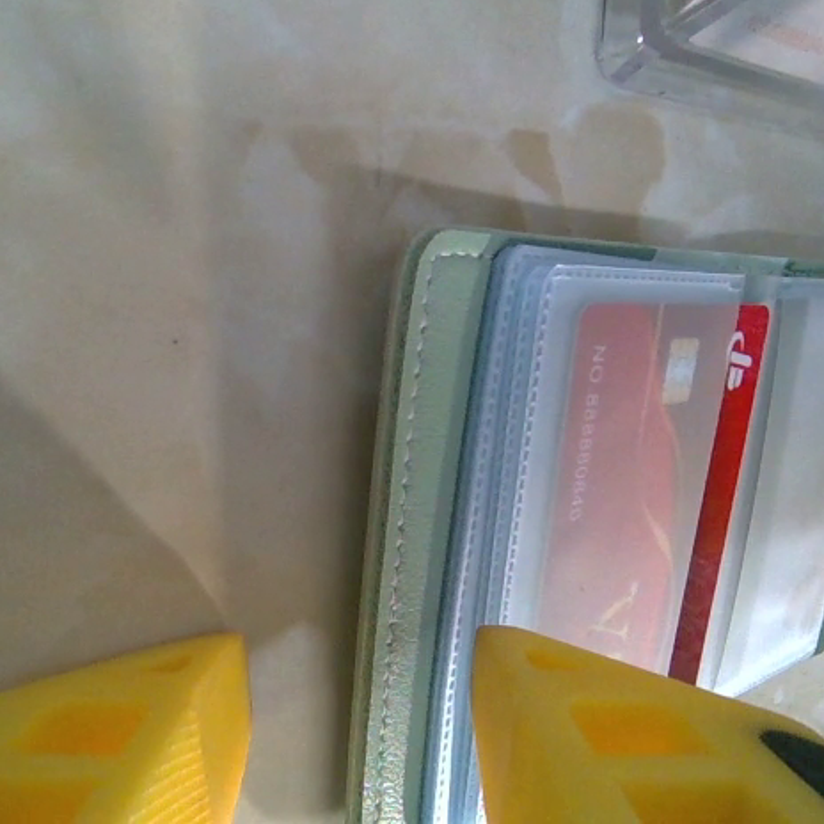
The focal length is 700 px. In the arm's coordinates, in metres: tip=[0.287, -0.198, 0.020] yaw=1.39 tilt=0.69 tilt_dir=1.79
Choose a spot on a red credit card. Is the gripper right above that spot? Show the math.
Red credit card: at (746, 348)
Going straight down, the gripper lands at: (325, 635)
Error right in the picture ≈ 0.079 m
Error up in the picture ≈ 0.038 m
Picture right, in the arm's axes = (cos(yaw), sin(yaw)) = (cos(1.39), sin(1.39)) = (0.180, 0.984)
Picture up, in the arm's axes = (-sin(yaw), cos(yaw)) = (-0.984, 0.180)
Move = error right · picture right + error up · picture up = 0.079 · (0.180, 0.984) + 0.038 · (-0.984, 0.180) = (-0.023, 0.085) m
New position = tip + move = (0.287, -0.198) + (-0.023, 0.085) = (0.264, -0.113) m
Distance to move = √((-0.023)² + 0.085²) = 0.088 m
Lined up (within 0.02 m)? 0.088 ≥ 0.02, so no
